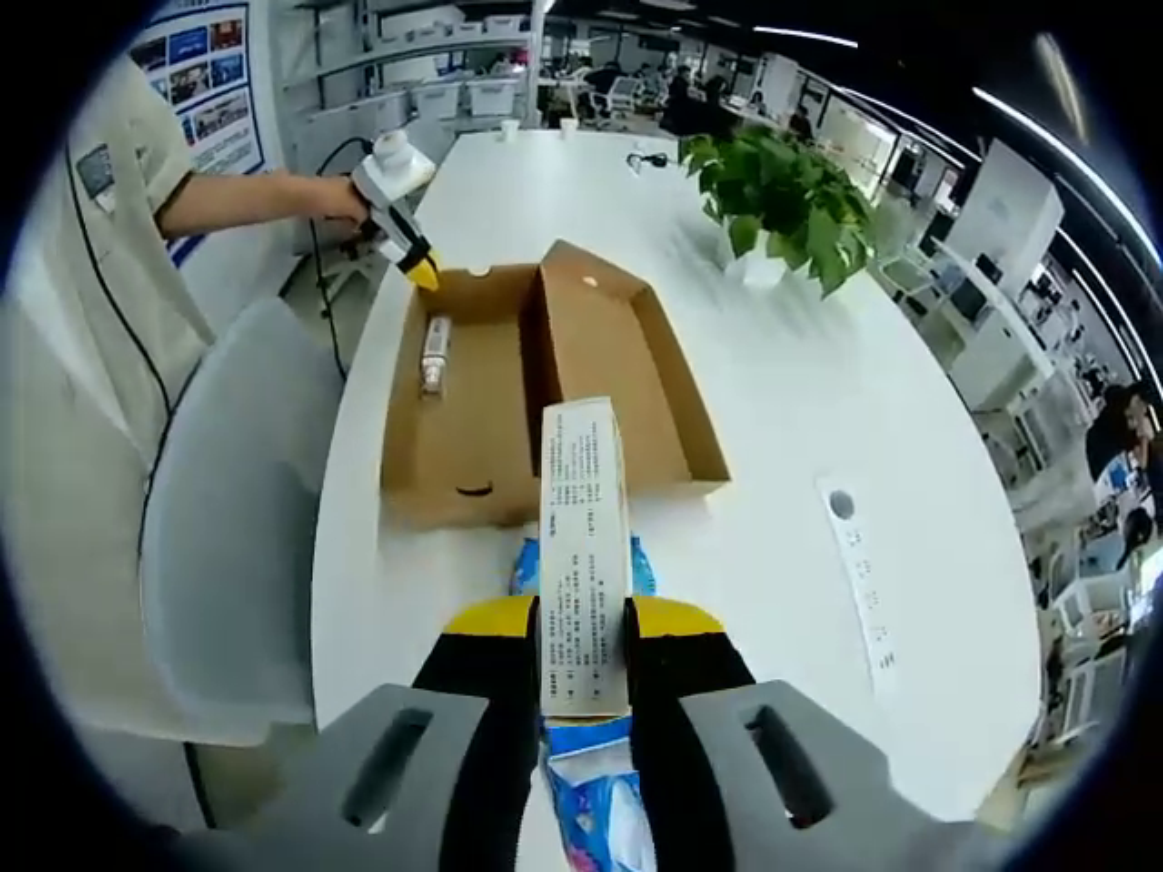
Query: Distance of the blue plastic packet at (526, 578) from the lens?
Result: Roughly 28.4 centimeters from the viewpoint.
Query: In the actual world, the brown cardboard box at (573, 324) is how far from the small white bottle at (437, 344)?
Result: Estimated: 16.7 centimeters.
